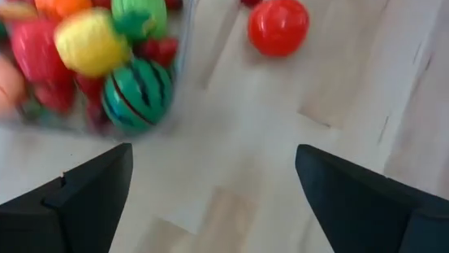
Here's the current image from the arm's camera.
Input: If the striped green melon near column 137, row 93 started tipping sideways toward the red ball-shaped fruit near column 278, row 18, which side of the striped green melon, right or left as the camera sees it, would need a brace?
Output: right
Input: If the arms must not cross, with one working from the image's left and the other from its right, which object goes to the left arm, the red ball-shaped fruit near column 278, row 18 or the striped green melon?
Output: the striped green melon
